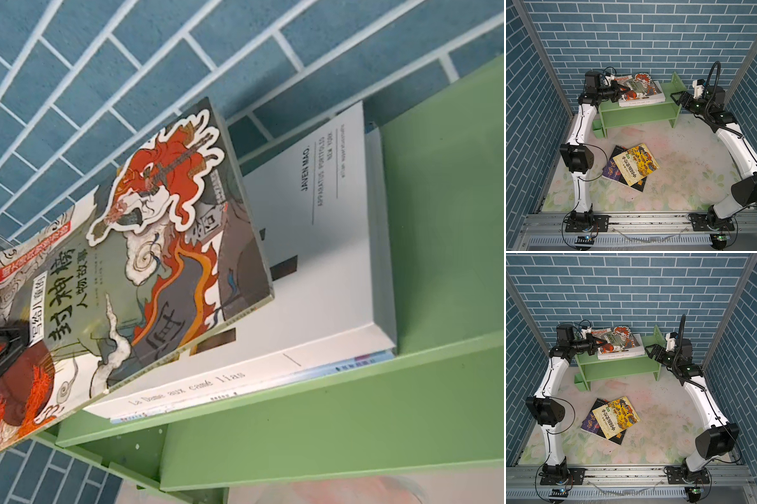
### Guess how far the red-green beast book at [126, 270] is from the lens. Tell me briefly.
252 mm, roughly.

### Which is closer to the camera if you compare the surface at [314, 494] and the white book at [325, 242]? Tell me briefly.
Looks like the white book at [325, 242].

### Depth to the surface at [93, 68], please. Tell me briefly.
The surface at [93, 68] sits about 414 mm away.

